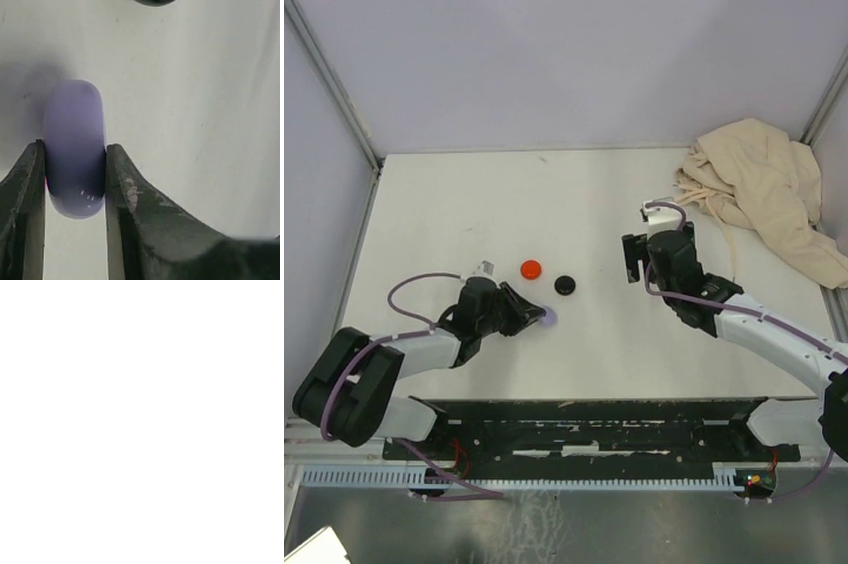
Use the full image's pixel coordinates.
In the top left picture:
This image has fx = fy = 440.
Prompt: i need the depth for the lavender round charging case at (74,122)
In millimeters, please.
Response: 137 millimeters

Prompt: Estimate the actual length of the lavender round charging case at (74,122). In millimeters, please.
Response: 46 millimeters

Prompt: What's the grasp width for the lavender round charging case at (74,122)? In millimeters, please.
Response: 19 millimeters

